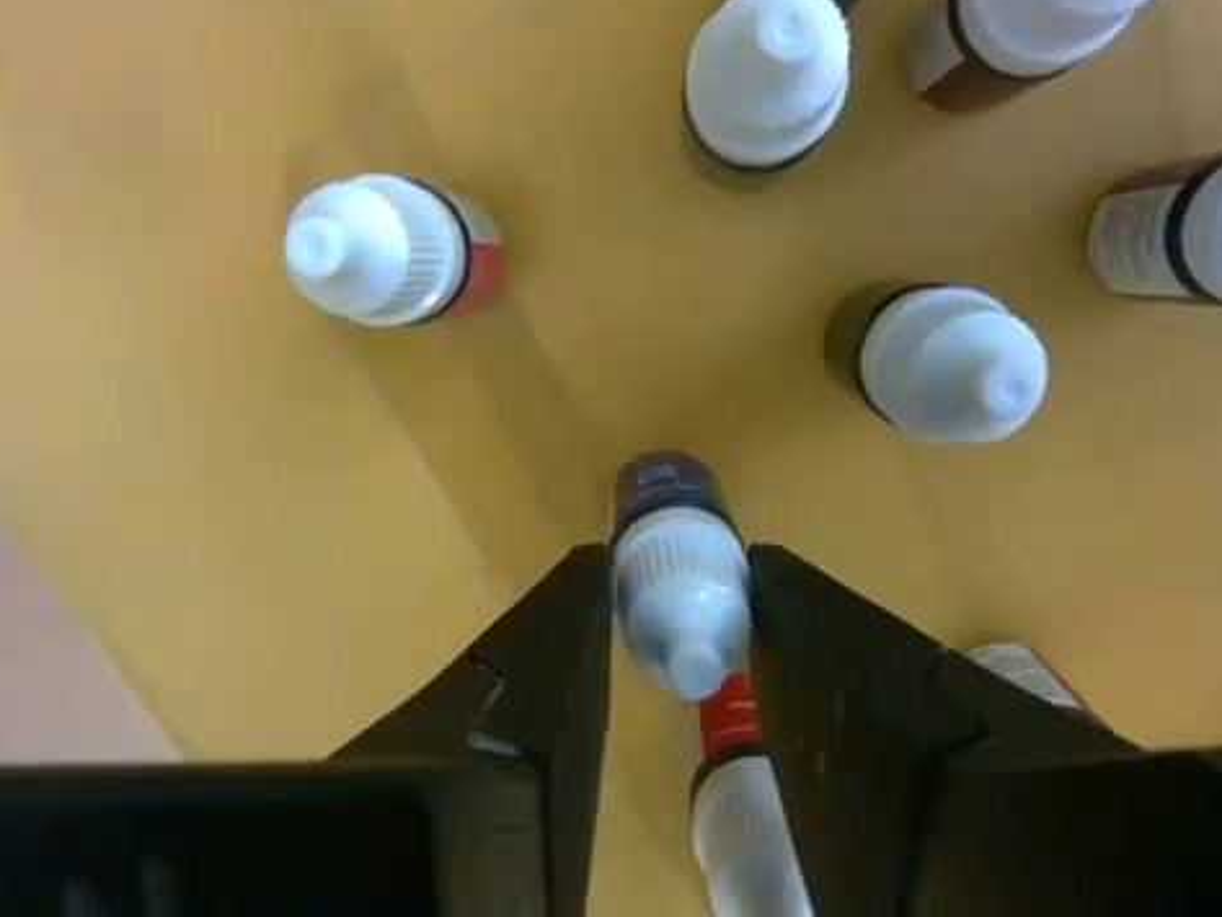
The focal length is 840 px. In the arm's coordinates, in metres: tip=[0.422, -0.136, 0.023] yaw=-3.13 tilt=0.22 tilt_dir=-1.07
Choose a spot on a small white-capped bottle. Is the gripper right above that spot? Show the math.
Small white-capped bottle: at (931, 347)
Going straight down, the gripper lands at: (692, 588)
Offset right in the image: about 0.025 m
Offset up in the image: about 0.033 m
Image right, in the arm's axes = (cos(yaw), sin(yaw)) = (cos(-3.13), sin(-3.13)) = (-1.000, -0.012)
Image up, in the arm's axes = (-sin(yaw), cos(yaw)) = (0.012, -1.000)
Move = offset right * image right + offset up * image up = 0.025 * (-1.000, -0.012) + 0.033 * (0.012, -1.000) = (-0.025, -0.033) m
New position = tip + move = (0.422, -0.136) + (-0.025, -0.033) = (0.397, -0.169) m
Distance to move = sqrt((-0.025)^2 + (-0.033)^2) = 0.041 m
Lined up (within 0.02 m)? 0.041 >= 0.02, so no
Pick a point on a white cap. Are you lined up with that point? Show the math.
White cap: at (768, 47)
Going straight down, the gripper lands at: (692, 588)
Offset right in the image: about 0.007 m
Offset up in the image: about 0.063 m
Image right, in the arm's axes = (cos(yaw), sin(yaw)) = (cos(-3.13), sin(-3.13)) = (-1.000, -0.012)
Image up, in the arm's axes = (-sin(yaw), cos(yaw)) = (0.012, -1.000)
Move = offset right * image right + offset up * image up = 0.007 * (-1.000, -0.012) + 0.063 * (0.012, -1.000) = (-0.006, -0.063) m
New position = tip + move = (0.422, -0.136) + (-0.006, -0.063) = (0.416, -0.199) m
Distance to move = sqrt((-0.006)^2 + (-0.063)^2) = 0.063 m
Lined up (within 0.02 m)? 0.063 >= 0.02, so no
